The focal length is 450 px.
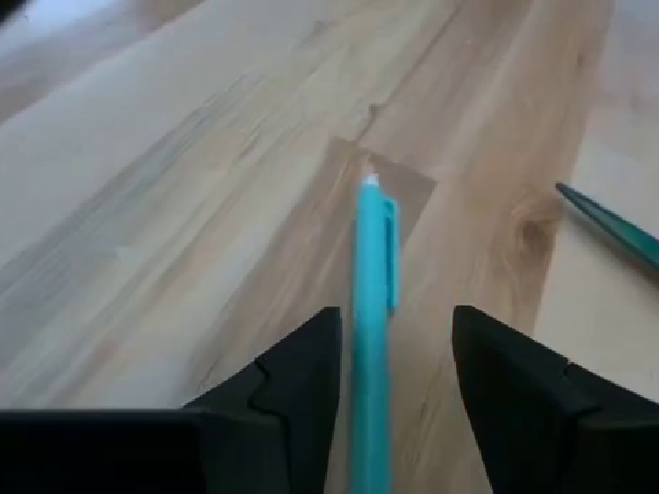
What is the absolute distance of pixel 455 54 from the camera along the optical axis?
205mm

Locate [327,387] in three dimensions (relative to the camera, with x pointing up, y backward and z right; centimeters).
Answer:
(-2.6, -8.4, 0.0)

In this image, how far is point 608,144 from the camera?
17.7 centimetres

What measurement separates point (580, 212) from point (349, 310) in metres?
0.094

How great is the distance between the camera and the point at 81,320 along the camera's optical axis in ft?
0.372

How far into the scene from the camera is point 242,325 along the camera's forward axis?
11.6cm

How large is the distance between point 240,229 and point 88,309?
0.044 metres

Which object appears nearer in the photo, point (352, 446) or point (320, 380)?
point (320, 380)

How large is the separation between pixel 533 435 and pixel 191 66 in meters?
0.172

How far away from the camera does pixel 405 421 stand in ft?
0.345

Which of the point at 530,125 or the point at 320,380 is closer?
the point at 320,380

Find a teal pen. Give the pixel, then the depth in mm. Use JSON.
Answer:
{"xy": [374, 316], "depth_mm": 116}

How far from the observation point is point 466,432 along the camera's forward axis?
10.4cm

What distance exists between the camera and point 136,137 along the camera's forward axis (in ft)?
0.498

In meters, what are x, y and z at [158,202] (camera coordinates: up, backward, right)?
(0.013, -0.137, -0.051)

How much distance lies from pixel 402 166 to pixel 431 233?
30mm

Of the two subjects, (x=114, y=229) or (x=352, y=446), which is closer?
(x=352, y=446)

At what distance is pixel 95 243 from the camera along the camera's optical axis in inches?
4.99
